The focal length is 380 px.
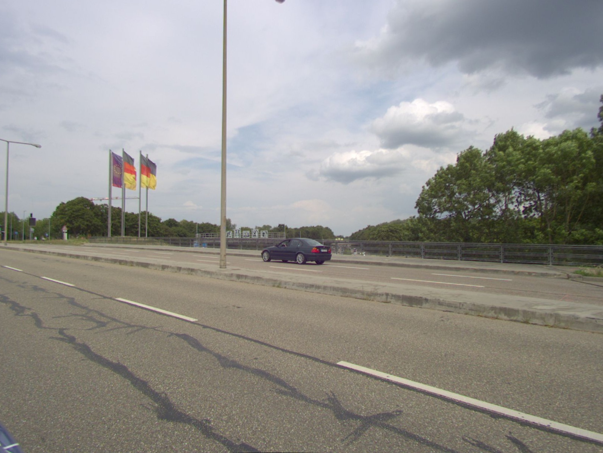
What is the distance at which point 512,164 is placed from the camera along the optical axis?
2124 centimetres

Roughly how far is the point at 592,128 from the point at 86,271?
26590mm

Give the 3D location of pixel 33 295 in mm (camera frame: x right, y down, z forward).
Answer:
(-6600, 1642, 8887)

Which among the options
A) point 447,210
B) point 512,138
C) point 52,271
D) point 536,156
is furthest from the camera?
point 447,210

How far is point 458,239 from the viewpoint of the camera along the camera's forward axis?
24.8 meters

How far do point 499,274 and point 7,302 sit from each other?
17973mm

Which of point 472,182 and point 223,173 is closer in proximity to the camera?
point 223,173

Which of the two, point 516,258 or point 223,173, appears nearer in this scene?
point 223,173

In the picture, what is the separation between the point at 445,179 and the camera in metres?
25.5

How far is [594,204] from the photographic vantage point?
24.6 metres

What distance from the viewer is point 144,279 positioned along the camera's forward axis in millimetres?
11647

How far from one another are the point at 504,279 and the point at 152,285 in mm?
12697

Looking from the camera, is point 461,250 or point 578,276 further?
point 461,250

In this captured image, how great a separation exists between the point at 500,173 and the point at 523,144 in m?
2.08

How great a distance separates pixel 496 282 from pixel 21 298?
46.3 feet

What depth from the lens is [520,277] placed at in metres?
16.3

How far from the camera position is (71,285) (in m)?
10.5

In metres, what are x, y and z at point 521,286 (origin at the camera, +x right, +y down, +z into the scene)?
(6.79, 1.80, 12.09)

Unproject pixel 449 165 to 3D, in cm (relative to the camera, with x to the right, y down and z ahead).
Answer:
(1020, -409, 2666)

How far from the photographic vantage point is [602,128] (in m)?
20.6

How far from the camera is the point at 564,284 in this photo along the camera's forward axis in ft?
44.3

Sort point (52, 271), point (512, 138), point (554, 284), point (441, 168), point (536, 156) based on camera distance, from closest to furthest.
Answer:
point (554, 284) < point (52, 271) < point (536, 156) < point (512, 138) < point (441, 168)

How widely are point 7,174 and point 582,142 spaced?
45502mm
